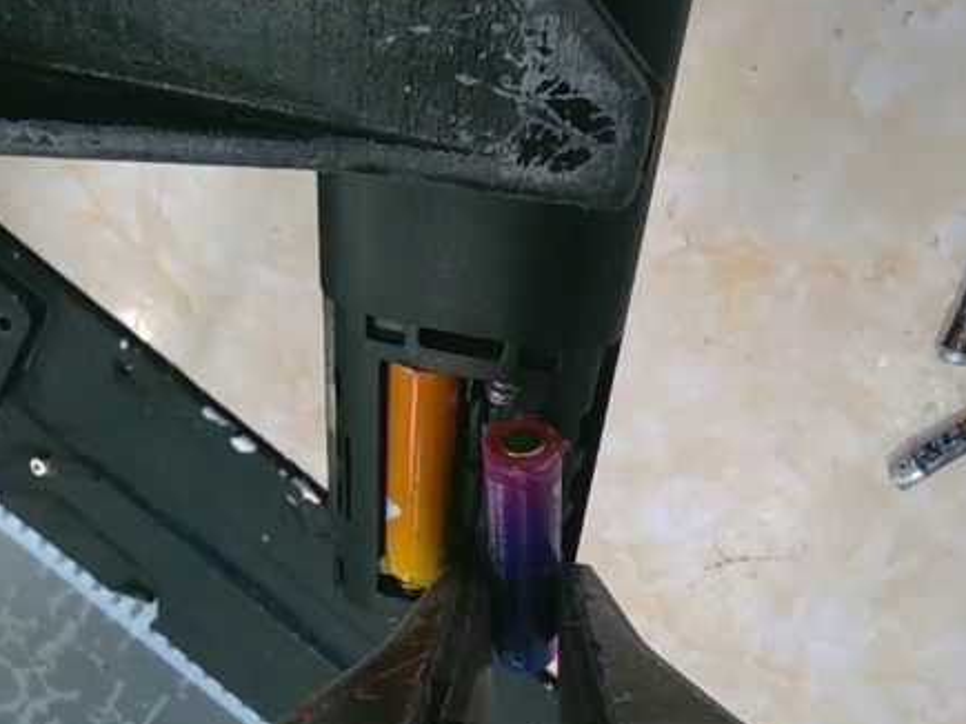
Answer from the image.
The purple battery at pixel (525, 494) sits 29 millimeters from the gripper's fingertips.
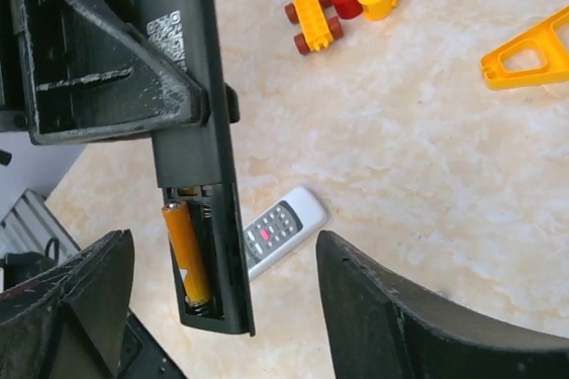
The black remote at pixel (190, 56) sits 69 millimeters from the gripper's fingertips.
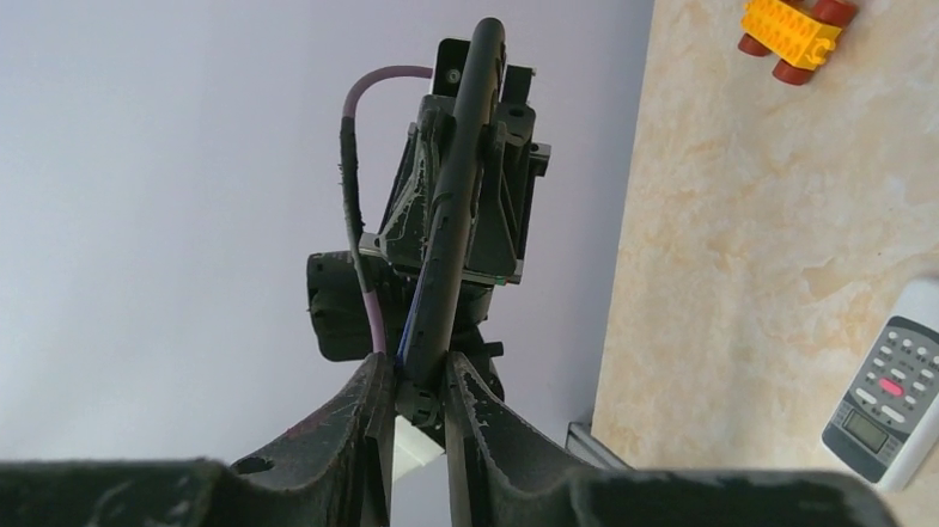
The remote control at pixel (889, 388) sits 339 millimeters from the gripper's fingertips.
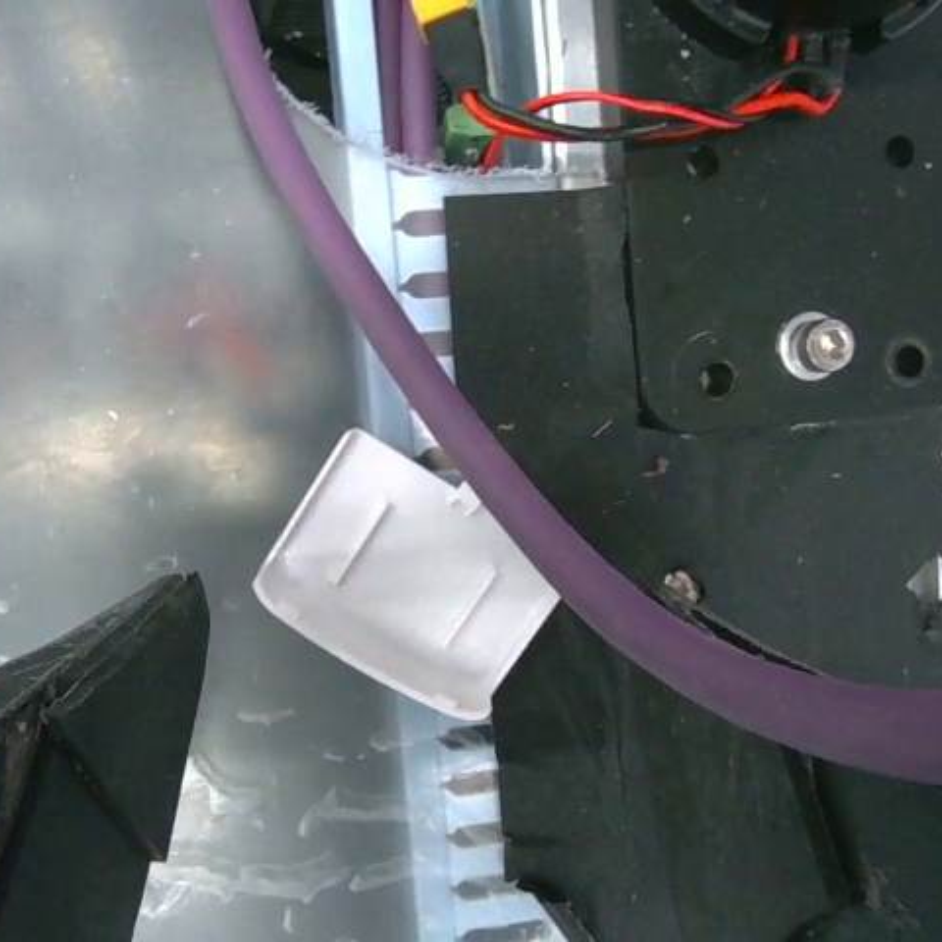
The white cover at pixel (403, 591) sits 5 millimeters from the gripper's fingertips.
